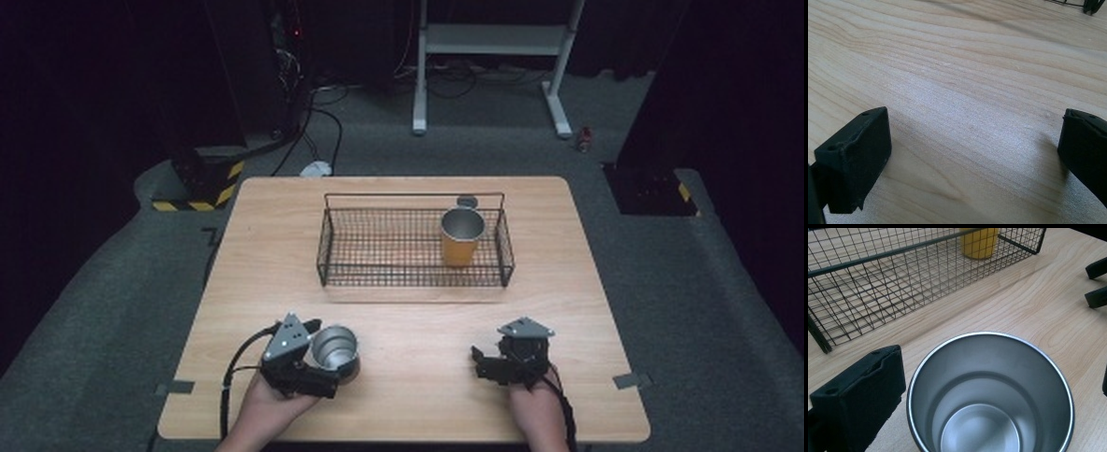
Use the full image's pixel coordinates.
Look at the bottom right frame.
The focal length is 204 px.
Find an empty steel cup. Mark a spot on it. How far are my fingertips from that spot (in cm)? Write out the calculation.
Where the fingertips would meet: at (999, 353), depth ≈ 11.4 cm
Empty steel cup: at (990, 391), depth ≈ 16.4 cm
Forward = object depth − fingertip depth = 16.4 − 11.4 = 5.0 cm
Right of the fingertips ≈ -0.3 cm
Down from the fingertips ≈ 3.4 cm
Total distance = √(forward² + right² + down²) = √(5.0² + (-0.3)² + 3.4²) = 6.1 cm
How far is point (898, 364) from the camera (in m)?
0.08
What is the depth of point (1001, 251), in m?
0.39
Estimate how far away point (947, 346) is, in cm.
11.6
